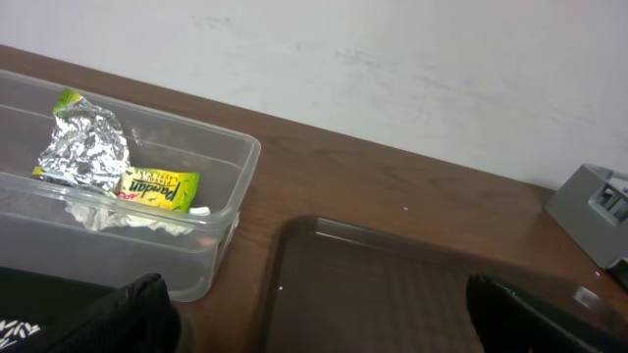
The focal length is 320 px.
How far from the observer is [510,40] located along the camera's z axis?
1.745 ft

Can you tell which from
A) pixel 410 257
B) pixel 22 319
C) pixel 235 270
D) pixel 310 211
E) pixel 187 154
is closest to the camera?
pixel 22 319

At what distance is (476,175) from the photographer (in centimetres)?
63.5

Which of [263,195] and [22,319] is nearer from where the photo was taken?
[22,319]

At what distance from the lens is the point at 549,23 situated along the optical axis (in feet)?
1.697

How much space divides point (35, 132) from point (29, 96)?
0.042 meters

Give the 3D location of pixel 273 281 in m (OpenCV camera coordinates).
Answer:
(-0.040, 0.096, 0.291)

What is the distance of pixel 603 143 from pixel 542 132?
13.0 centimetres

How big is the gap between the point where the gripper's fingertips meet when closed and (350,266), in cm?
25.0

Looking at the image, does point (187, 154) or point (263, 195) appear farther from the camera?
point (263, 195)

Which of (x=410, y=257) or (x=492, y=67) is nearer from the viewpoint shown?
(x=410, y=257)

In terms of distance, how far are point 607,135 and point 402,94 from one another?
1.365 ft

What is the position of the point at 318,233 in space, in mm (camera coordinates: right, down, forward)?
(2, 64, 364)

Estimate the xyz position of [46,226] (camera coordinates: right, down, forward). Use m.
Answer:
(-0.178, 0.033, 0.207)

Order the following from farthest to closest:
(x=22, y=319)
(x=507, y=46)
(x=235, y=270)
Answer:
(x=507, y=46)
(x=235, y=270)
(x=22, y=319)

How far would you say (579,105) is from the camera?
0.584m

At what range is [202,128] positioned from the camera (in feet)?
0.981

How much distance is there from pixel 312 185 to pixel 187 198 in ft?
0.608

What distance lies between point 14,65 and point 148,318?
2.098ft

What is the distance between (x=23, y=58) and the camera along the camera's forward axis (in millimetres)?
529

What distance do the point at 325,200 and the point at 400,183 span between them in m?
0.159

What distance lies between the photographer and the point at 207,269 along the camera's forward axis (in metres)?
0.239

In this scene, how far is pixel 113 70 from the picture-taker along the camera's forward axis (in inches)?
22.42

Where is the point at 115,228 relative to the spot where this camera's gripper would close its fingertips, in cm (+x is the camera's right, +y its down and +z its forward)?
(-13.1, 0.0, 11.1)

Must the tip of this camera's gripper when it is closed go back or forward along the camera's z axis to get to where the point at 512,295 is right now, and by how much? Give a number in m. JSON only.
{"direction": "back", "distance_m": 0.020}

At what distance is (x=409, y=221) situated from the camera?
43.9 cm

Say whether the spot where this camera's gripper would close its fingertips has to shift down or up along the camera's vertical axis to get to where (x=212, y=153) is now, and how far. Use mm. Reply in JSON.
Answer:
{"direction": "up", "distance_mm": 57}
